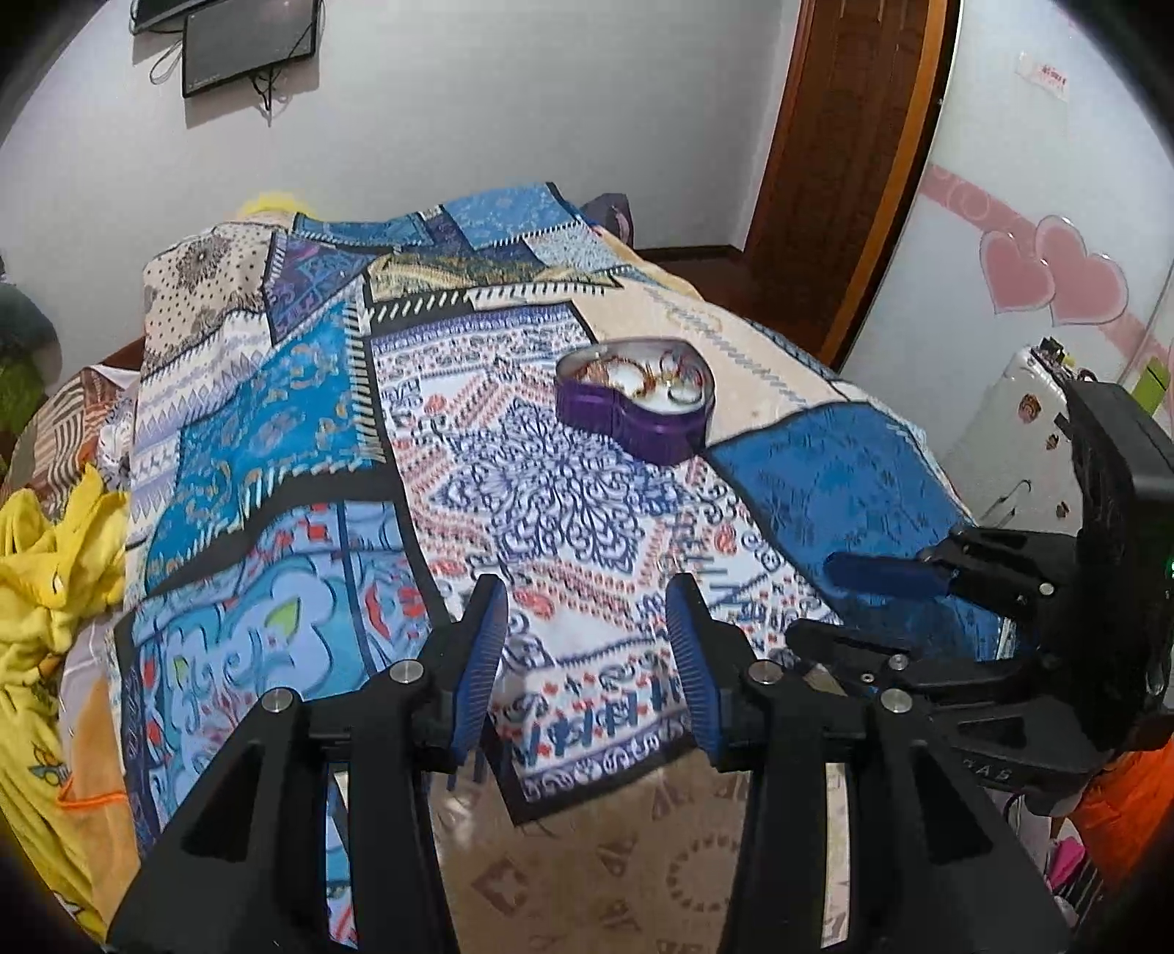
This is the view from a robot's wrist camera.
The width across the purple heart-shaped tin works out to 94 millimetres.
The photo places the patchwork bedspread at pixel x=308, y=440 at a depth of 227 millimetres.
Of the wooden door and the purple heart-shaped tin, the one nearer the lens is the purple heart-shaped tin.
